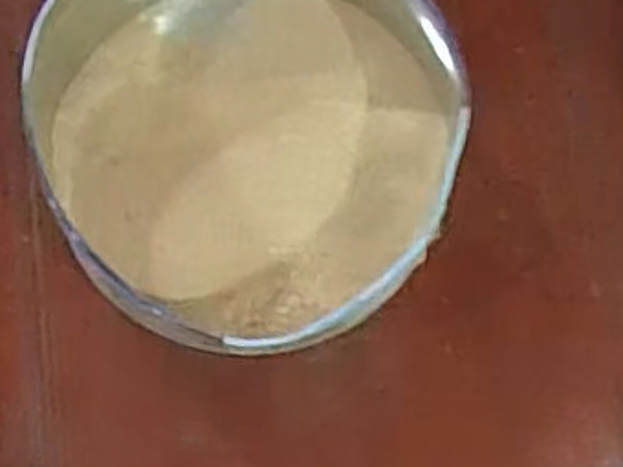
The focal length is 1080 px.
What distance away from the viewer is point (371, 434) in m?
0.401

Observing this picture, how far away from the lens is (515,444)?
0.403 meters

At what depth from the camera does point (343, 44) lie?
1.379 feet

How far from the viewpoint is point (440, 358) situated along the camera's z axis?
1.330 feet

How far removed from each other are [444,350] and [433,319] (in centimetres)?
1.2

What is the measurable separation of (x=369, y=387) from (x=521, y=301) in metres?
0.067

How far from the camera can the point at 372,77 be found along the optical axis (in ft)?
1.360

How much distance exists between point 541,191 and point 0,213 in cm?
21.0

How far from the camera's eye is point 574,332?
410mm

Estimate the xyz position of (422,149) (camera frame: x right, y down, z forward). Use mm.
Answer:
(41, -31, 403)

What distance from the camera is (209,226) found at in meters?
0.405

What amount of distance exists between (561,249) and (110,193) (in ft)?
0.567

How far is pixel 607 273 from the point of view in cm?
41.4

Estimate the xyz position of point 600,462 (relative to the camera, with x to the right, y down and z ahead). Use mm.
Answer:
(107, 85, 402)

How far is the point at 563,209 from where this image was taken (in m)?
0.420

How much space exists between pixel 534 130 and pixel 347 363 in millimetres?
118

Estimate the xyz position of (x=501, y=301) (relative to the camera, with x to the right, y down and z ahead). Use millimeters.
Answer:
(72, 26, 410)

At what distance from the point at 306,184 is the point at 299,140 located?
0.058 ft
